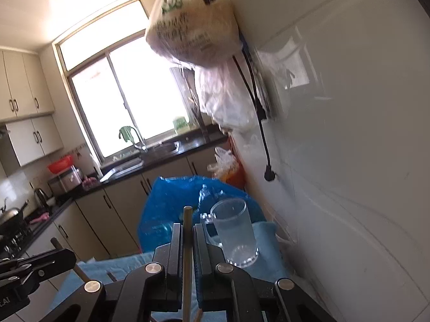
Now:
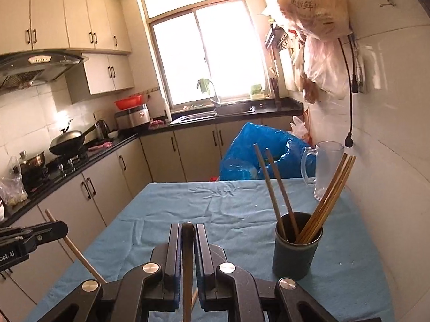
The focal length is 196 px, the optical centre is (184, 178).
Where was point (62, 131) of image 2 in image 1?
[1, 210]
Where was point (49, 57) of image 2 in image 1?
out of view
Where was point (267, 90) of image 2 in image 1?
[192, 121]
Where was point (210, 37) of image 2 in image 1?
[126, 79]
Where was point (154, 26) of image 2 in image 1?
[73, 78]
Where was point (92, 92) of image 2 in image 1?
[22, 164]
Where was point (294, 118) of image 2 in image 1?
[217, 149]
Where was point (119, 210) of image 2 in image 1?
hidden
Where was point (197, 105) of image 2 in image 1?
[125, 154]
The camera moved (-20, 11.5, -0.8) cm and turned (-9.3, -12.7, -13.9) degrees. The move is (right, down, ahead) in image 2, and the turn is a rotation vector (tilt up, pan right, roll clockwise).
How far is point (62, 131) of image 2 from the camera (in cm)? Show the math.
In image 1: (1, 210)
Lens distortion: too large to triangulate
Depth by eye ≈ 129.6 cm
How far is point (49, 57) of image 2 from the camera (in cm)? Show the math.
In image 1: out of view, so can't triangulate
Depth by eye ≈ 89.0 cm
